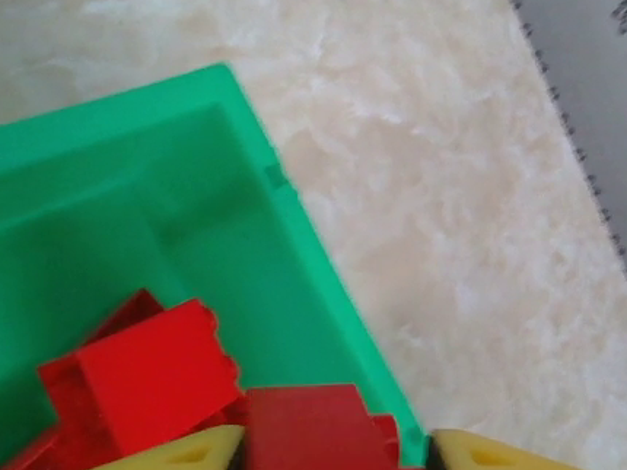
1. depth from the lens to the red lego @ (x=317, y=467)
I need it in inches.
The range from the camera to the red lego @ (x=317, y=467) is 2.9 inches.
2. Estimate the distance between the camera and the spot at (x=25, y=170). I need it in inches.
The depth of the spot at (x=25, y=170) is 5.1 inches.
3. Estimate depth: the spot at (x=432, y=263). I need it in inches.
The distance between the camera and the spot at (x=432, y=263) comes out to 12.2 inches.
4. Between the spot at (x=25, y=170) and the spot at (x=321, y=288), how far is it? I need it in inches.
The distance of the spot at (x=321, y=288) from the spot at (x=25, y=170) is about 3.2 inches.
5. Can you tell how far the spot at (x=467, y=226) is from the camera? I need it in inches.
Measured from the camera, the spot at (x=467, y=226) is 13.2 inches away.
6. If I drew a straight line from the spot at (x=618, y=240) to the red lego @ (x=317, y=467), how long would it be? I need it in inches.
A straight line from the spot at (x=618, y=240) to the red lego @ (x=317, y=467) would be 19.6 inches long.
